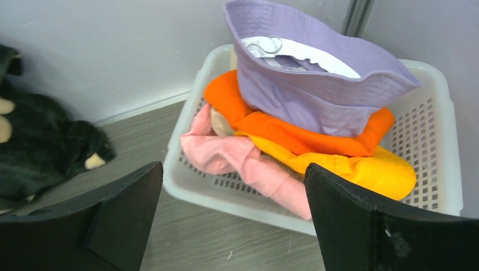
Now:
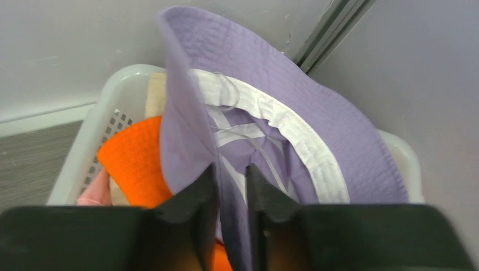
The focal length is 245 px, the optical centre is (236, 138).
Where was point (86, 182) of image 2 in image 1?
[197, 110]
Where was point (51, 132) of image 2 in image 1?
[171, 107]
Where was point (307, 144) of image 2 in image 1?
[339, 73]
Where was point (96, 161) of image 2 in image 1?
[202, 99]
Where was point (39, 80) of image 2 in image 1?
[168, 70]
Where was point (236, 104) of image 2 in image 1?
[285, 54]
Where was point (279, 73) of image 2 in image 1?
[314, 32]
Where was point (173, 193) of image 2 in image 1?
[248, 102]
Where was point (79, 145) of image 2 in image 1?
[194, 89]
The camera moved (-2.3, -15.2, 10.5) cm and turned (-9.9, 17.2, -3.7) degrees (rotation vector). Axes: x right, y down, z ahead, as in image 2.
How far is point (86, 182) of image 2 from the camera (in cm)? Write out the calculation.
Match in image 1: (197, 110)
Lens distortion: small
Corrected for the turn = (197, 110) rotated by (9.9, -17.2, 3.7) degrees = (116, 55)
Disparity in y = 55 - 182 = -127 px
Pixels from centre = 55 - 138 = -83 px
Depth = (focal length * move down - pixels from centre * move ahead) / disparity = (245 * (-15.2) - (-83) * 10.5) / (-127) = (-3724 - (-871.5)) / (-127) = -2852.5 / (-127) = 22.5 cm
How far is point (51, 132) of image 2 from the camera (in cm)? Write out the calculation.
Match in image 1: (171, 107)
Lens distortion: small
Corrected for the turn = (171, 107) rotated by (9.9, -17.2, 3.7) degrees = (82, 47)
Disparity in y = 47 - 132 = -85 px
Pixels from centre = 47 - 138 = -91 px
Depth = (focal length * move down - pixels from centre * move ahead) / disparity = (245 * (-15.2) - (-91) * 10.5) / (-85) = (-3724 - (-955.5)) / (-85) = -2768.5 / (-85) = 32.6 cm
